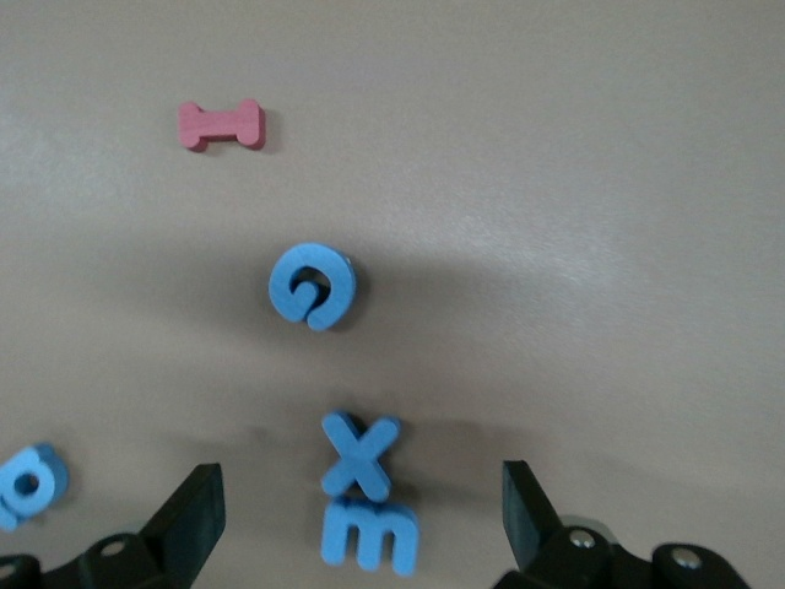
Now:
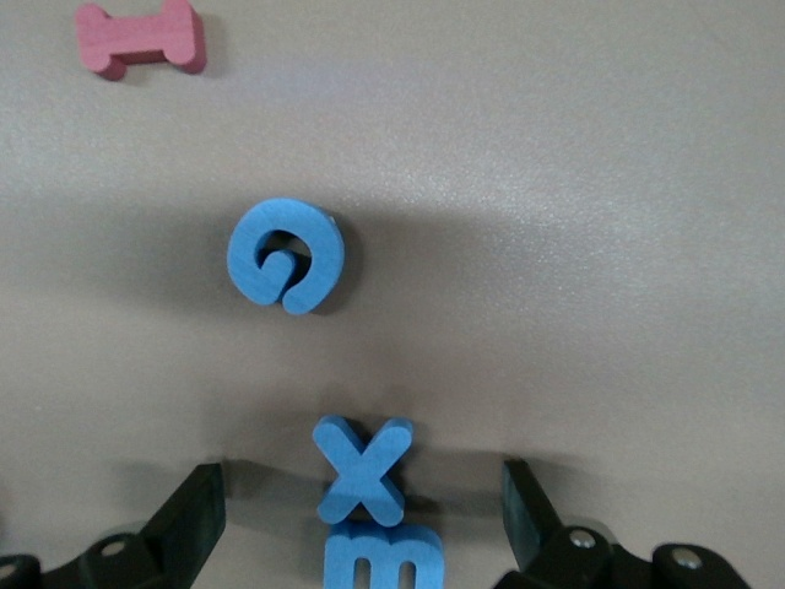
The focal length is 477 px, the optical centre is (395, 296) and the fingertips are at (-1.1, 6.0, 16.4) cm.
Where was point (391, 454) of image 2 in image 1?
[382, 443]
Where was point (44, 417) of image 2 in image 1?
[119, 399]
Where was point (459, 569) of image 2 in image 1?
[430, 543]
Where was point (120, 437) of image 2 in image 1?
[176, 416]
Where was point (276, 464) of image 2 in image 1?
[292, 443]
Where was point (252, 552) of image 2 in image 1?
[267, 513]
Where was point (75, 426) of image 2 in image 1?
[142, 406]
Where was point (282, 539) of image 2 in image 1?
[292, 504]
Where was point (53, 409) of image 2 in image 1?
[127, 392]
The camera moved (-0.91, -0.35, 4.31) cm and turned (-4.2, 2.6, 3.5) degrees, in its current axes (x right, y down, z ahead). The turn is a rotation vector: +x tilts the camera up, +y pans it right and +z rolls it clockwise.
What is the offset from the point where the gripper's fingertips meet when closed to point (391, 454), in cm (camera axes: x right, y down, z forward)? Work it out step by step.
Same point in image 1: (382, 443)
Lens distortion: small
With the camera's turn undone = (382, 443) rotated by (4.2, -2.6, -3.5) degrees = (369, 407)
Disparity in y = 407 - 454 = -47 px
Pixels from centre = 407 - 296 = 111 px
Depth = (focal length * move down - pixels from centre * move ahead) / disparity = (477 * (-0.35) - 111 * 4.31) / (-47) = (-166.95 - 478.41) / (-47) = -645.36 / (-47) = 13.7 cm
Right of the camera = (x - centre x) * depth / focal length = (391 - 395) * 13.7 / 477 = -0.1 cm
Down from the camera = (y - centre y) * depth / focal length = (454 - 296) * 13.7 / 477 = 4.5 cm
From the fingertips = (right, down, depth) - fingertips = (-0.1, 4.5, 13.7) - (-1.1, 6.0, 16.4) = (1.0, -1.5, -2.7) cm
Would the fingertips close on that exact spot? maybe
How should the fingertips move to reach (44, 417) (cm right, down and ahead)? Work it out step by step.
Same point in image 1: (119, 399)
Lens distortion: small
With the camera's turn undone = (119, 399) rotated by (4.2, -2.6, -3.5) degrees = (100, 383)
Disparity in x = 100 - 44 = 56 px
Pixels from centre = 100 - 395 = -295 px
Depth = (focal length * move right - pixels from centre * move ahead) / disparity = (477 * (-0.91) - (-295) * 4.31) / 56 = (-434.07 - (-1271.45)) / 56 = 837.38 / 56 = 15.0 cm
Right of the camera = (x - centre x) * depth / focal length = (44 - 395) * 15.0 / 477 = -11.0 cm
Down from the camera = (y - centre y) * depth / focal length = (417 - 296) * 15.0 / 477 = 3.8 cm
From the fingertips = (right, down, depth) - fingertips = (-11.0, 3.8, 15.0) - (-1.1, 6.0, 16.4) = (-9.9, -2.2, -1.4) cm
Would the fingertips close on that exact spot? no
